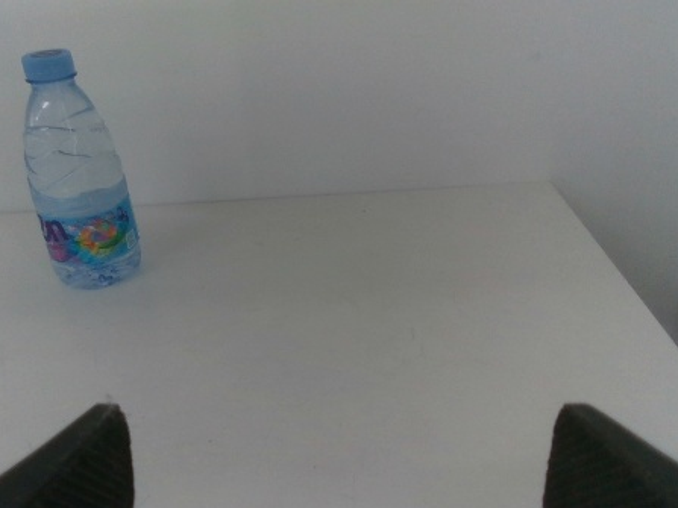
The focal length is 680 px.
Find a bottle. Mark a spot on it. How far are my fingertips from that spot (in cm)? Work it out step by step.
Where the fingertips would meet: pixel (335, 461), depth ≈ 11.9 cm
Bottle: pixel (76, 176), depth ≈ 47.6 cm
Forward = object depth - fingertip depth = 47.6 - 11.9 = 35.7 cm
Right of the fingertips ≈ -15.8 cm
Down from the fingertips ≈ -10.1 cm
Total distance = √(forward² + right² + down²) = √(35.7² + (-15.8)² + (-10.1)²) = 40.3 cm
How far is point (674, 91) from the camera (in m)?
0.60
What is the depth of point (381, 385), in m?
0.40
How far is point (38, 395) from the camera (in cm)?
41.1
